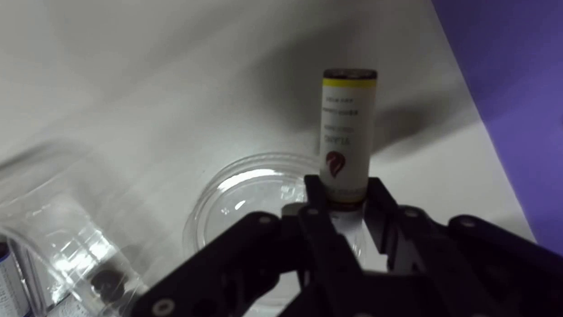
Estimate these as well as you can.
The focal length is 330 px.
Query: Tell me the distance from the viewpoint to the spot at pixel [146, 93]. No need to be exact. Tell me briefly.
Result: The spot at pixel [146, 93] is at a depth of 204 mm.
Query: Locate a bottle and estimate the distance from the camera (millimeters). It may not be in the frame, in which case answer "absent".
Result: [348, 137], 144 mm
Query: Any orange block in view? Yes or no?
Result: no
